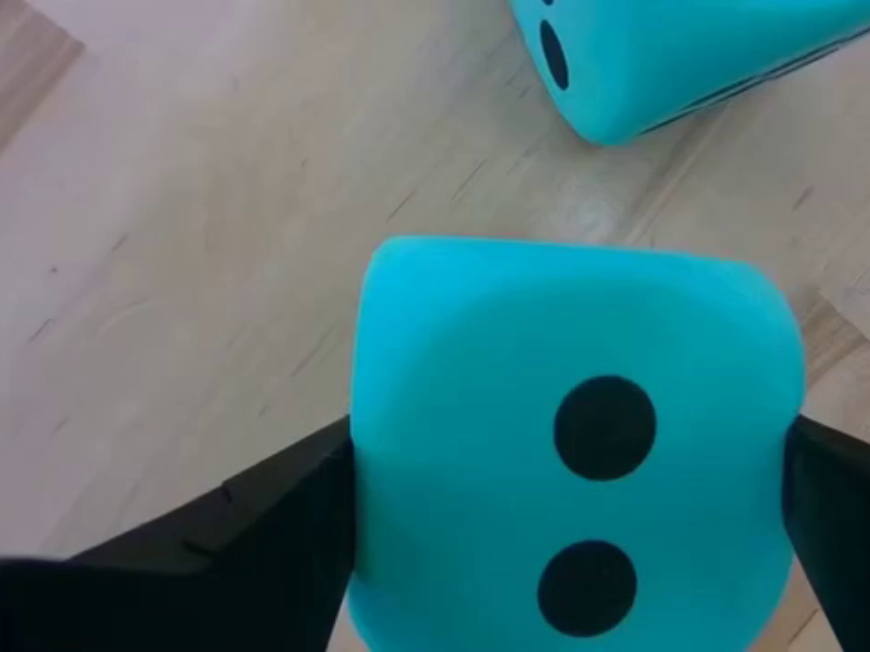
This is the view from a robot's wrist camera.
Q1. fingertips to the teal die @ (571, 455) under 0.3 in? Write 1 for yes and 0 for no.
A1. 0

